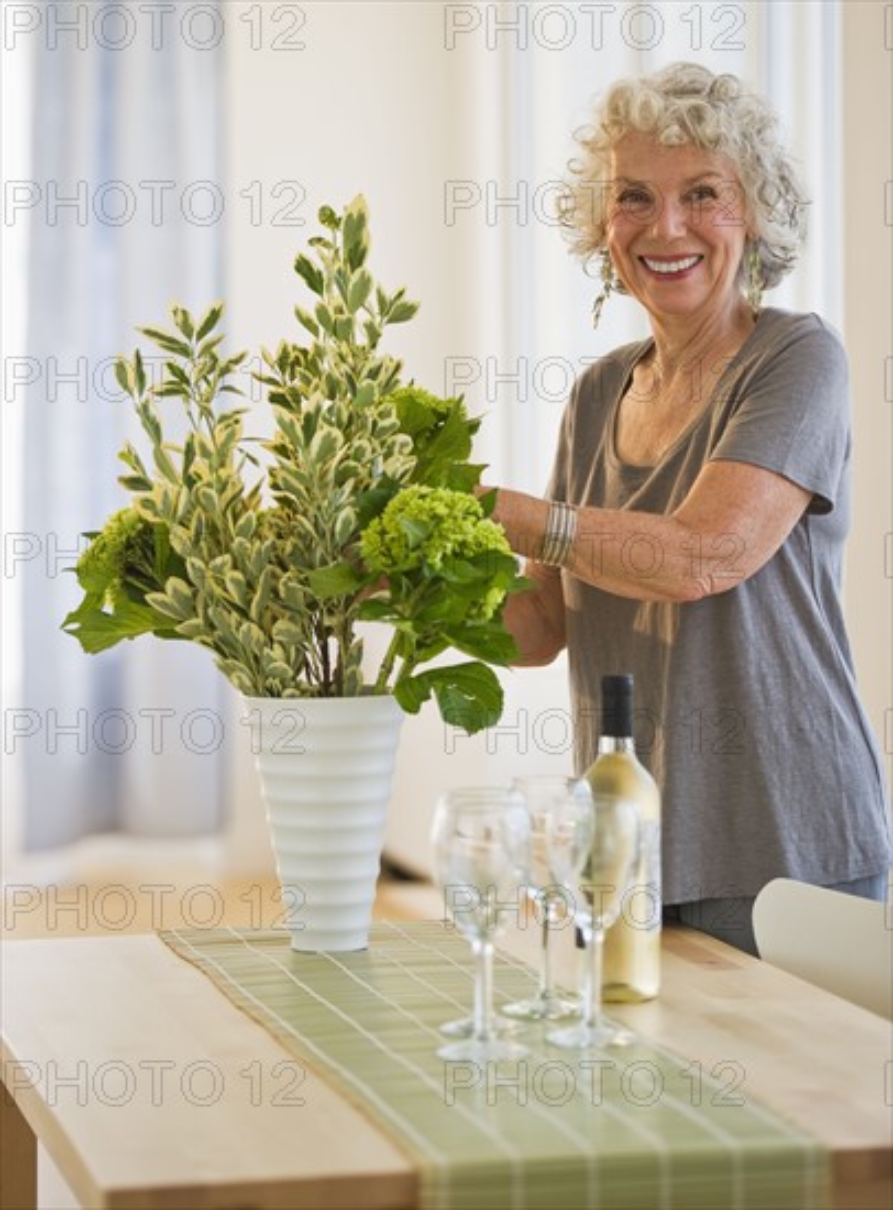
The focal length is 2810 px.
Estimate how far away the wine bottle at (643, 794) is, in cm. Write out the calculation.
Edge pixels: (616, 674), (638, 1002)
Physical size ≈ 32.1 cm
Size in the image = sqrt((638 - 616)^2 + (1002 - 674)^2) = 329 px
Distance = focal length * physical size / size in the image = 2810 * 32.1 / 329 = 274.2 cm
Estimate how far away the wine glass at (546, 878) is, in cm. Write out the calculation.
Edge pixels: (554, 777), (543, 1022)
Physical size ≈ 22.6 cm
Size in the image = sqrt((554 - 543)^2 + (1022 - 777)^2) = 245 px
Distance = focal length * physical size / size in the image = 2810 * 22.6 / 245 = 259.2 cm
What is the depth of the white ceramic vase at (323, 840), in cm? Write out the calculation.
Edge pixels: (323, 698), (326, 953)
Physical size ≈ 26.9 cm
Size in the image = sqrt((326 - 323)^2 + (953 - 698)^2) = 255 px
Distance = focal length * physical size / size in the image = 2810 * 26.9 / 255 = 296.4 cm
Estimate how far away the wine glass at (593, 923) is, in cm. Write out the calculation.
Edge pixels: (601, 797), (592, 1050)
Physical size ≈ 23.0 cm
Size in the image = sqrt((601 - 592)^2 + (1050 - 797)^2) = 253 px
Distance = focal length * physical size / size in the image = 2810 * 23.0 / 253 = 255.5 cm
